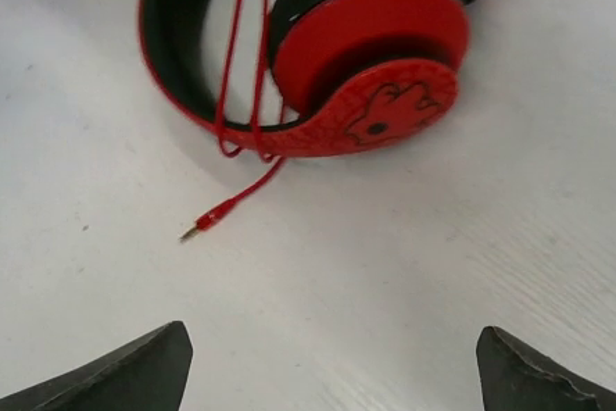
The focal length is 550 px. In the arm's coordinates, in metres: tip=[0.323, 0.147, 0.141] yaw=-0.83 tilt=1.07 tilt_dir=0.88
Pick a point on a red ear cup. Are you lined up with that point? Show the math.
Red ear cup: at (369, 6)
Going straight down, the gripper lands at: (404, 353)
Offset right in the image ~ 0.003 m
Offset up in the image ~ 0.125 m
Image right, in the arm's axes = (cos(yaw), sin(yaw)) = (cos(-0.83), sin(-0.83)) = (0.675, -0.738)
Image up, in the arm's axes = (-sin(yaw), cos(yaw)) = (0.738, 0.675)
Move = offset right * image right + offset up * image up = 0.003 * (0.675, -0.738) + 0.125 * (0.738, 0.675) = (0.094, 0.082) m
Target = tip + move = (0.323, 0.147) + (0.094, 0.082) = (0.417, 0.229) m
Distance to move = sqrt(0.094**2 + 0.082**2) = 0.125 m
Lined up (within 0.02 m)? 0.125 >= 0.02, so no
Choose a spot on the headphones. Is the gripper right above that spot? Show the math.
Headphones: at (365, 42)
Going straight down, the gripper lands at: (404, 353)
Offset right in the image ~ 0.000 m
Offset up in the image ~ 0.114 m
Image right, in the arm's axes = (cos(yaw), sin(yaw)) = (cos(-0.83), sin(-0.83)) = (0.675, -0.738)
Image up, in the arm's axes = (-sin(yaw), cos(yaw)) = (0.738, 0.675)
Move = offset right * image right + offset up * image up = 0.000 * (0.675, -0.738) + 0.114 * (0.738, 0.675) = (0.084, 0.077) m
Target = tip + move = (0.323, 0.147) + (0.084, 0.077) = (0.407, 0.224) m
Distance to move = sqrt(0.084**2 + 0.077**2) = 0.114 m
Lined up (within 0.02 m)? 0.114 >= 0.02, so no
